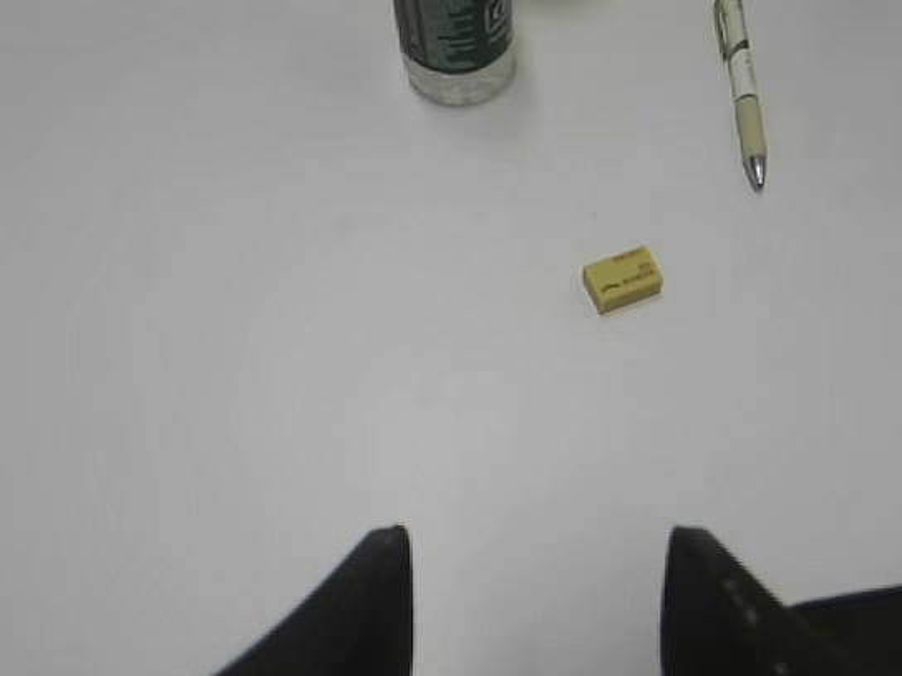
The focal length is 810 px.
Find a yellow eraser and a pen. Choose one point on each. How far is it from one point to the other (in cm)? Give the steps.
Yellow eraser: pixel (622, 280), depth ~ 37.1 cm
Pen: pixel (737, 33), depth ~ 44.2 cm
Gap across the image ~ 15.7 cm
Depth gap = 44.2 - 37.1 = 7.1 cm
Distance = sqrt(gap across the image**2 + depth gap**2) = sqrt(15.7**2 + 7.1**2) = 17.2 cm
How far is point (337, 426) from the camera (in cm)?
35.1
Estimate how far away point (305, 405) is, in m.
0.355
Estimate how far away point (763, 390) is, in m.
0.359
